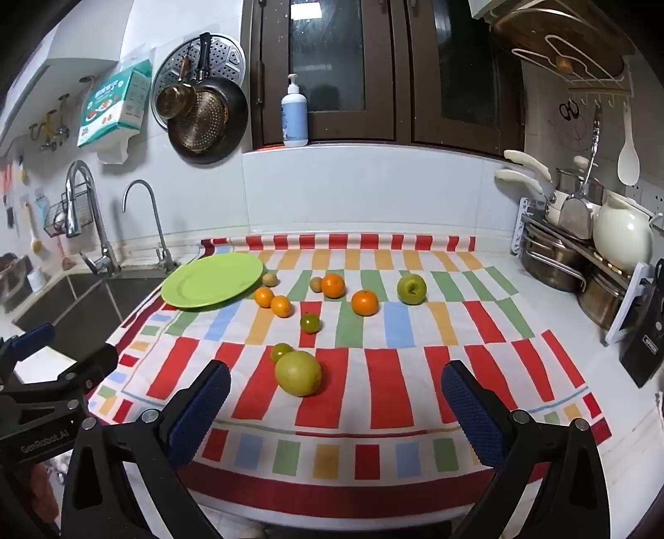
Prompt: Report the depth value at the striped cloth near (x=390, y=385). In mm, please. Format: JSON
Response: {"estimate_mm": 272}

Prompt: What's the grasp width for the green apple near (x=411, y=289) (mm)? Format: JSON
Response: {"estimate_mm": 49}

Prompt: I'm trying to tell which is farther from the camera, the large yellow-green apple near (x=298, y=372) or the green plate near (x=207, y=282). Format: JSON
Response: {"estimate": "green plate"}

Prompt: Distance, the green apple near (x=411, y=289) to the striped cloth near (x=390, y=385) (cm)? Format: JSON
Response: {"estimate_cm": 17.7}

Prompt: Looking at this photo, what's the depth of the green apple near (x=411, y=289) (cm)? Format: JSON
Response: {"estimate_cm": 39.8}

